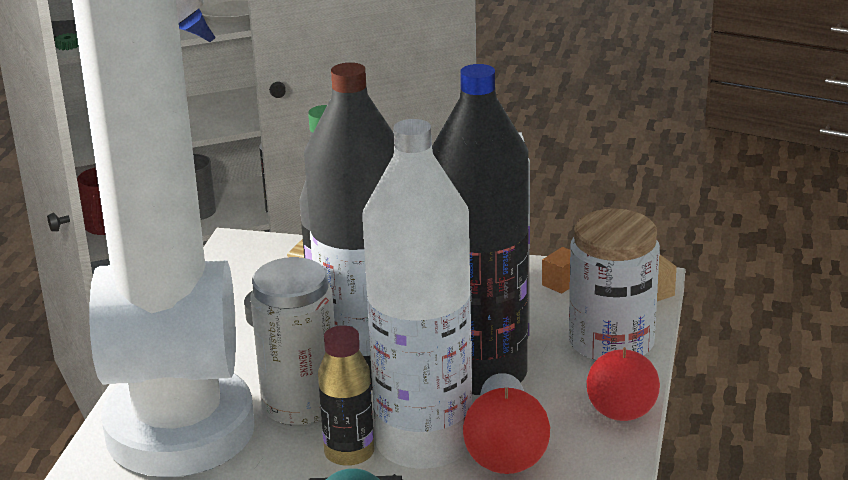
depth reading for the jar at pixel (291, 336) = 1.34 m
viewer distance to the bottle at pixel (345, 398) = 1.31 m
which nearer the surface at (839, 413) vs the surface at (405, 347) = the surface at (405, 347)
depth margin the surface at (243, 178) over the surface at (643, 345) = 1.36 m
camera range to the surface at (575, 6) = 4.04 m
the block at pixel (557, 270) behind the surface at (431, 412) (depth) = 0.26 m
